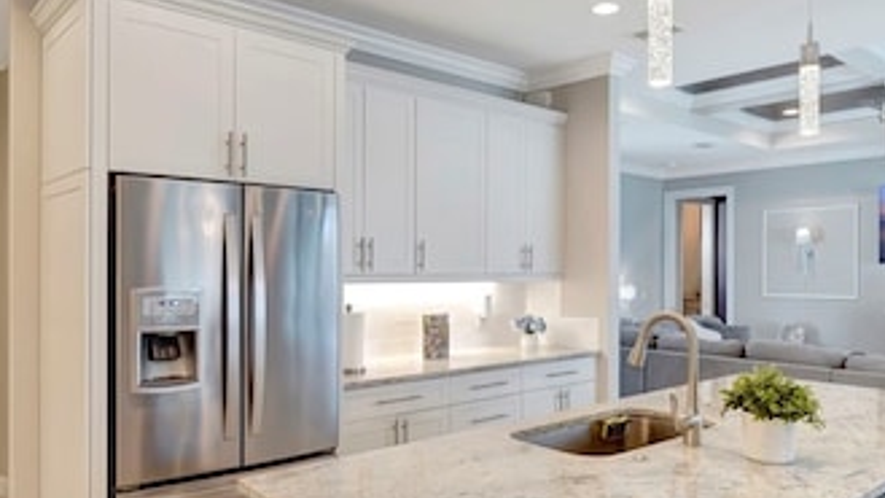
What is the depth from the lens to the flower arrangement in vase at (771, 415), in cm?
201.1
